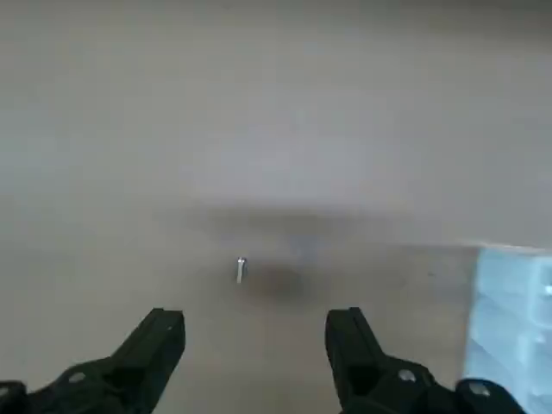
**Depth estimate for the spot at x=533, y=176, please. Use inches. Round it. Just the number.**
15

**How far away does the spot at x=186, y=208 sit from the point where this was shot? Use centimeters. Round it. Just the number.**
38

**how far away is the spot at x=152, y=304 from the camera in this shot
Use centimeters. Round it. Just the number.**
39

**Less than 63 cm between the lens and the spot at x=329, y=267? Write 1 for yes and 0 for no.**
1

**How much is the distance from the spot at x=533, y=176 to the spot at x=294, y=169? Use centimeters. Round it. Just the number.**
27

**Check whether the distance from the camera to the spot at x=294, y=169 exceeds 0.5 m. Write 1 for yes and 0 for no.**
0

